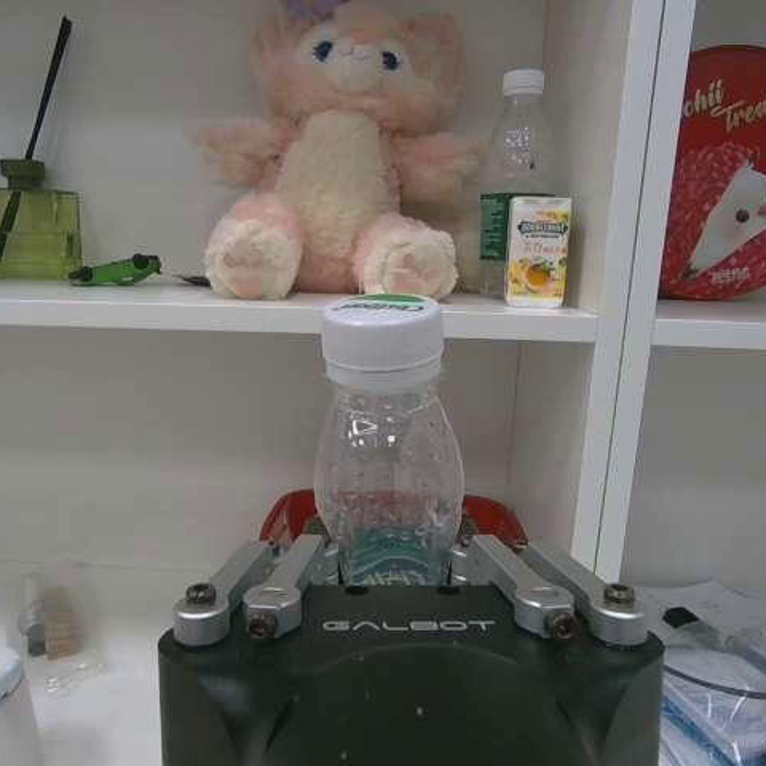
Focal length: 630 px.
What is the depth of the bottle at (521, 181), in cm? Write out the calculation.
Actual span ≈ 6.2 cm
Endpoints: (479, 183), (552, 181)
Apparent span = √((552 − 479)² + (183 − 181)²) = 73 px
Distance from the camera = focal length × actual span ÷ apparent span = 630 × 6.2 ÷ 73 = 53.5 cm
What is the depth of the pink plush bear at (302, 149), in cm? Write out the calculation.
Actual span ≈ 22.7 cm
Endpoints: (206, 149), (476, 149)
Apparent span = 476 − 206 = 270 px
Distance from the camera = focal length × actual span ÷ apparent span = 630 × 22.7 ÷ 270 = 53.0 cm
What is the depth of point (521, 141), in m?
0.489
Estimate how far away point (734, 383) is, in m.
0.665
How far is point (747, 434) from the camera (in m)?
0.678
